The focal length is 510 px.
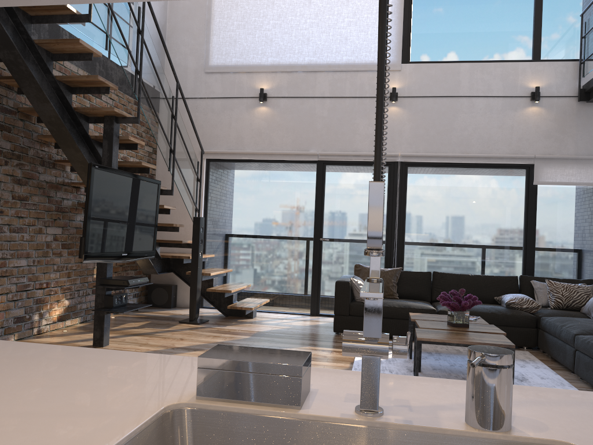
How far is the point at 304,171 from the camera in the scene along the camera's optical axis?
22.4ft

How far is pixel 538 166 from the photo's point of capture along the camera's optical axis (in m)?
6.26

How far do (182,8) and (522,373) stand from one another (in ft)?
20.3

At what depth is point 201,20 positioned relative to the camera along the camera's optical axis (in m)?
7.05

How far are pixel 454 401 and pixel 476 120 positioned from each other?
5973 mm

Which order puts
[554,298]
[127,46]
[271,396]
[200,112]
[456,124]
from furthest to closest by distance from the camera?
[200,112]
[456,124]
[554,298]
[127,46]
[271,396]

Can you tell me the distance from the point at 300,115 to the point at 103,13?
324cm

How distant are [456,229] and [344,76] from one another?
243 centimetres

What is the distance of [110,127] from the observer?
4.46m

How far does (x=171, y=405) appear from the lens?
93cm

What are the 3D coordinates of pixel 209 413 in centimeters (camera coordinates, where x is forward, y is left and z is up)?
(94, 16, -34)

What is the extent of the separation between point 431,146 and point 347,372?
5.69m

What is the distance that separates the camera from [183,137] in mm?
5575

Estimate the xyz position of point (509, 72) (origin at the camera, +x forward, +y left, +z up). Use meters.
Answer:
(6.35, -2.63, 1.95)

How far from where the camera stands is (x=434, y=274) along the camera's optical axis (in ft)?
19.7

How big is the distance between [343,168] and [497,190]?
1.95 metres

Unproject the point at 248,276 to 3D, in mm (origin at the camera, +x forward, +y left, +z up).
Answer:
(6926, 644, -624)

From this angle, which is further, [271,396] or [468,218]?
[468,218]

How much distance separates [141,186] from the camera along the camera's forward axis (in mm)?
4662

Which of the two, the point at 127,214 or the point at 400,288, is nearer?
the point at 127,214

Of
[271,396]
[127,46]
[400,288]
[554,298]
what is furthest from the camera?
[400,288]

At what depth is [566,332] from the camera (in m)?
4.33

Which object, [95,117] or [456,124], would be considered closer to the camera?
[95,117]
